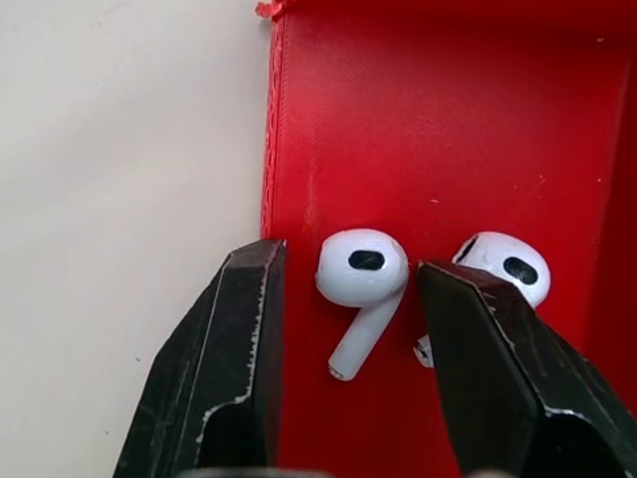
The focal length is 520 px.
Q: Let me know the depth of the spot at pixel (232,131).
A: It's about 104 mm away.
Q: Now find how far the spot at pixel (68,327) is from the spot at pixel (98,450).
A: Roughly 28 mm.
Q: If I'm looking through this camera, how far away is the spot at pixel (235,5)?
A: It's roughly 101 mm from the lens.
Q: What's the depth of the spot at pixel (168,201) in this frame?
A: Roughly 107 mm from the viewpoint.
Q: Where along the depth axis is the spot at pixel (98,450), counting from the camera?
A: It's roughly 114 mm from the lens.
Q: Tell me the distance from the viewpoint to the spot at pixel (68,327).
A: Roughly 111 mm from the viewpoint.
